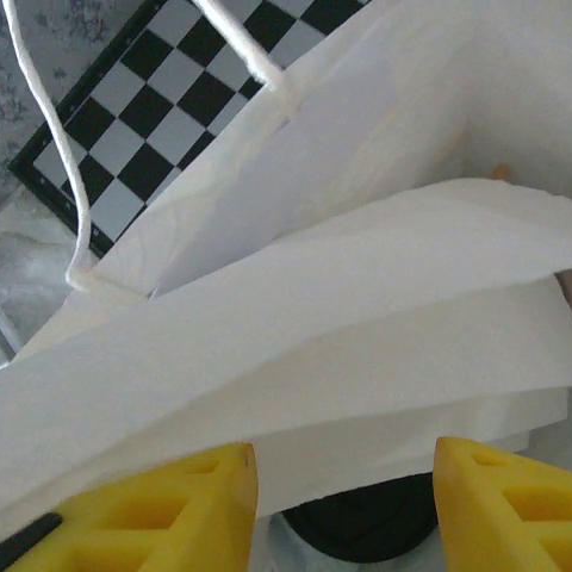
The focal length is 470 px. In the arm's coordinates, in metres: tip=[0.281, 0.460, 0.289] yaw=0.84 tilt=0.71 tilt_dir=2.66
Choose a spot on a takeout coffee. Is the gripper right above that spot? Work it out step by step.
Takeout coffee: pixel (356, 527)
Going straight down, the gripper lands at: (414, 419)
Error right in the picture ~ -0.023 m
Error up in the picture ~ -0.043 m
Picture right, in the arm's axes = (cos(yaw), sin(yaw)) = (cos(0.84), sin(0.84)) = (0.667, 0.745)
Picture up, in the arm's axes = (-sin(yaw), cos(yaw)) = (-0.745, 0.667)
Move = error right * picture right + error up * picture up = -0.023 * (0.667, 0.745) + (-0.043) * (-0.745, 0.667) = (0.017, -0.046) m
Target = tip + move = (0.281, 0.460) + (0.017, -0.046) = (0.298, 0.414) m
Length of the move = sqrt(0.017**2 + (-0.046)**2) = 0.049 m
Lined up (within 0.02 m)? 0.049 >= 0.02, so no
